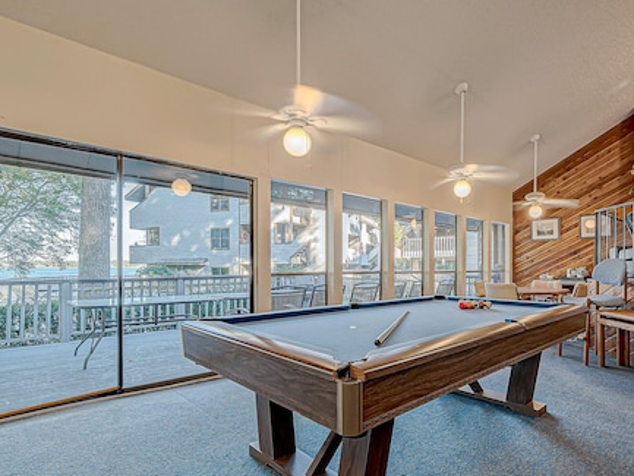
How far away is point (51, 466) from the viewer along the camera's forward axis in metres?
2.34

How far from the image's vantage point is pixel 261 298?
4.36 meters

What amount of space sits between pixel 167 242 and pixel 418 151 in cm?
387

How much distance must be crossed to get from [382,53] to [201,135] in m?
2.03

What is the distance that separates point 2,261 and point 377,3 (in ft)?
14.3

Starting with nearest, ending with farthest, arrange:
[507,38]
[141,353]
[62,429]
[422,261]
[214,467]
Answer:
1. [214,467]
2. [62,429]
3. [507,38]
4. [141,353]
5. [422,261]

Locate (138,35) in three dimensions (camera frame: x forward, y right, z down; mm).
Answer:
(3447, -1435, -1645)

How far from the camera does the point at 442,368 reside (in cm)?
151

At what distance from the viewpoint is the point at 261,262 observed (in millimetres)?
4396

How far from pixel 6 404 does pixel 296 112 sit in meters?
3.30

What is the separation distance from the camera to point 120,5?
3.18 metres

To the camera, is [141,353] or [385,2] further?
[141,353]

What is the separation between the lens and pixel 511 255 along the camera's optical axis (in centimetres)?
807

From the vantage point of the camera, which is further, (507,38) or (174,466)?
(507,38)

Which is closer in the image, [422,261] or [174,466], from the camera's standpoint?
[174,466]

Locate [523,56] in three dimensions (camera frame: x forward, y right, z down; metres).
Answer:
(4.34, 2.42, -2.10)

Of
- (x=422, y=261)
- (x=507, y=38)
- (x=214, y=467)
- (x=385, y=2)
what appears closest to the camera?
(x=214, y=467)

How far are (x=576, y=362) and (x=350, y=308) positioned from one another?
318cm

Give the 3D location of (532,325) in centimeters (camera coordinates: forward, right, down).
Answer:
(205, 125, 51)

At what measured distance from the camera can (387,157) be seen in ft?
19.1

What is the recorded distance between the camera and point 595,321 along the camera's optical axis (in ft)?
14.0

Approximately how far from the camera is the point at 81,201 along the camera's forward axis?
14.8 feet

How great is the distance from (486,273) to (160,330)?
20.2 feet
